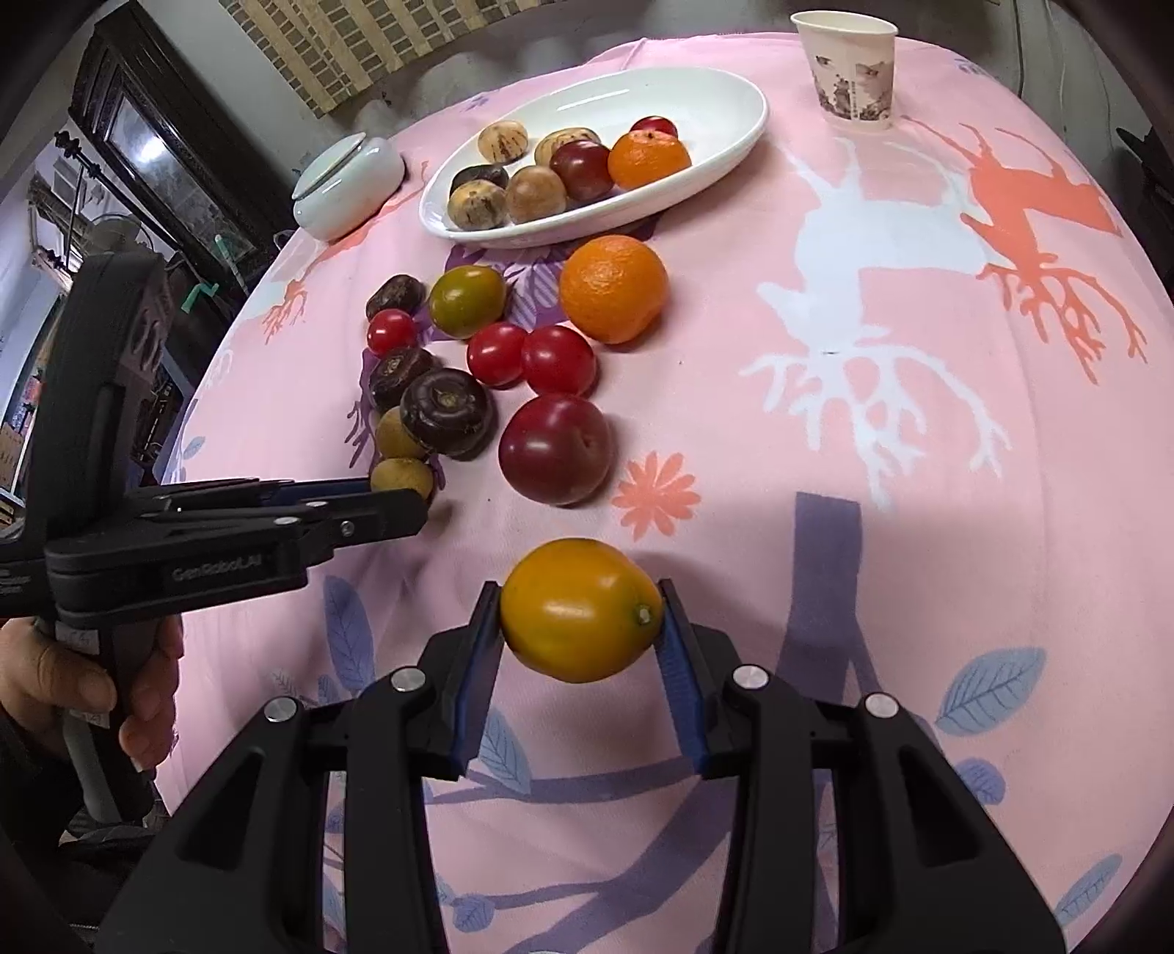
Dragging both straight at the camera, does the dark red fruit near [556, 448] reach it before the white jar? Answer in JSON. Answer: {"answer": "yes"}
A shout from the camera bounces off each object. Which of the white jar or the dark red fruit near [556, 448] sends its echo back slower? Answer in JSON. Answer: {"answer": "the white jar"}
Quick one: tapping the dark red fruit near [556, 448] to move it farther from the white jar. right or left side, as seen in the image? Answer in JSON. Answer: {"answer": "left"}
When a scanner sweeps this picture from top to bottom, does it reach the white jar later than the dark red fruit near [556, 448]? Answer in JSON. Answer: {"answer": "no"}
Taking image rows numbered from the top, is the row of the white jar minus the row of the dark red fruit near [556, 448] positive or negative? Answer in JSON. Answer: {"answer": "negative"}
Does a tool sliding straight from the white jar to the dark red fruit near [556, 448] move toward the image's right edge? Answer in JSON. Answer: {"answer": "yes"}
